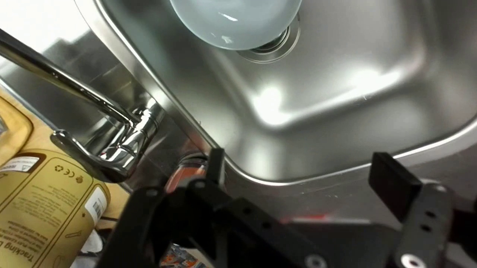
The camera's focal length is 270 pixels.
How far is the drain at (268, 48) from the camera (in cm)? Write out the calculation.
Physical size ≈ 9.4 cm
Endpoints: (250, 60), (299, 29)
Apparent size = √((299 - 250)² + (60 - 29)²) = 58 px
Depth = focal length · physical size / apparent size = 270 · 9.4 / 58 = 43.8 cm
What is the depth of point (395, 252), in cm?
7.3
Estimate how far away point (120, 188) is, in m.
0.490
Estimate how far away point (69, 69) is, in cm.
37.3
